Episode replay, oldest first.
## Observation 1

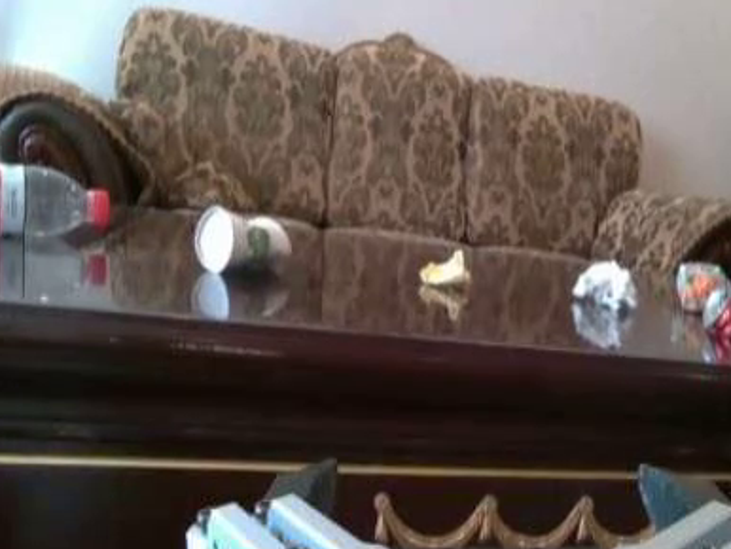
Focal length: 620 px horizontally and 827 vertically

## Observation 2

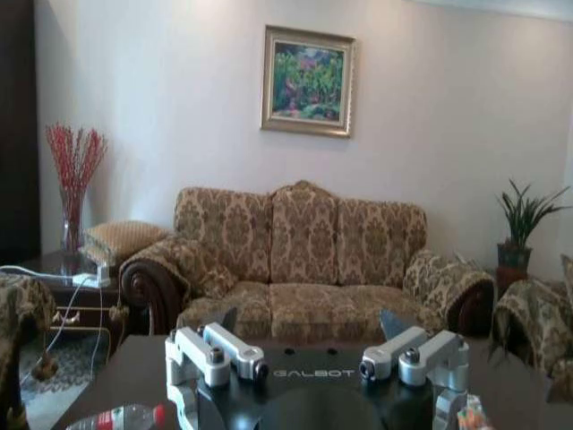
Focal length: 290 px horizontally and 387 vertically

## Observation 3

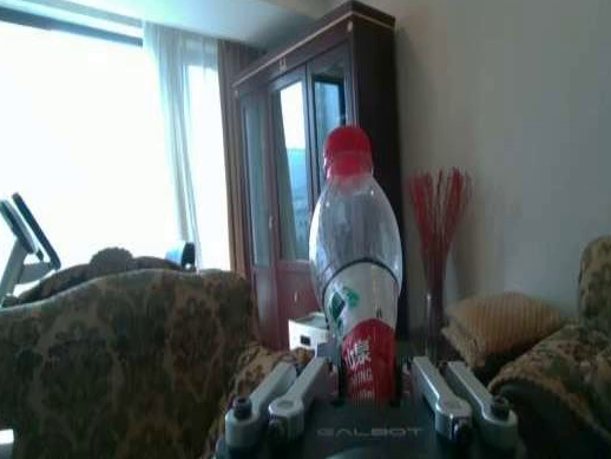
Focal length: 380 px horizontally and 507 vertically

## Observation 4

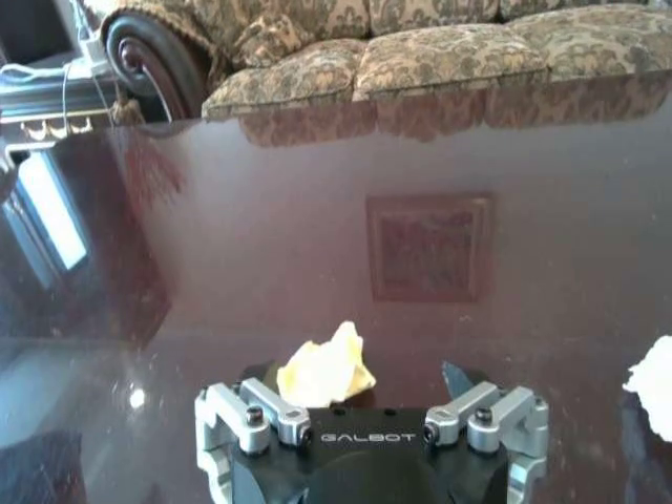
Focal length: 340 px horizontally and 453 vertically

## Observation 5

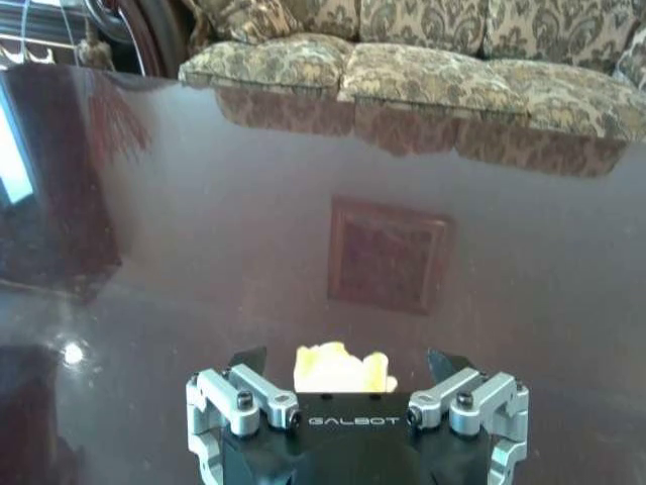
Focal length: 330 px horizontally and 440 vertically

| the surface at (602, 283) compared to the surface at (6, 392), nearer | surface at (6, 392) |
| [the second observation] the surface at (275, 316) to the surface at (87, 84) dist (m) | 2.11 |
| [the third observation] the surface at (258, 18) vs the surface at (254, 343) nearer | surface at (254, 343) |
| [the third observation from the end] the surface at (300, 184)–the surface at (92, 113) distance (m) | 1.72 |
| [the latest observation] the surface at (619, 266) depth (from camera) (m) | 0.33 |
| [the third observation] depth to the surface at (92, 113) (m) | 3.16 |
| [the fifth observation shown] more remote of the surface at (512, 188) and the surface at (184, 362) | surface at (512, 188) |
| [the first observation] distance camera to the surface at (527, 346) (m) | 0.58 |
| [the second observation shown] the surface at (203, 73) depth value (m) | 2.44 |
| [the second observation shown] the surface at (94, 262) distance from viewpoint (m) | 2.03 |
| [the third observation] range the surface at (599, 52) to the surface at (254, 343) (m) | 1.86 |
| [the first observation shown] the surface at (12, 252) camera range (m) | 0.68 |
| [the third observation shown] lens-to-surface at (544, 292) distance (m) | 1.91 |
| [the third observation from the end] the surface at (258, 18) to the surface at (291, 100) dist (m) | 0.64 |
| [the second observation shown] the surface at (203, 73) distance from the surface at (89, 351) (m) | 1.84 |
